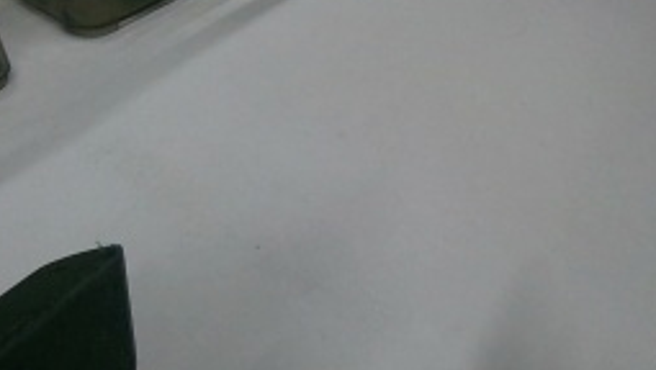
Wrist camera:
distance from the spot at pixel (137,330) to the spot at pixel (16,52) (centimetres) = 11.3
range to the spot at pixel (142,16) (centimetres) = 21.1
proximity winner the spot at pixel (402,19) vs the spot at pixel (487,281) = spot at pixel (487,281)
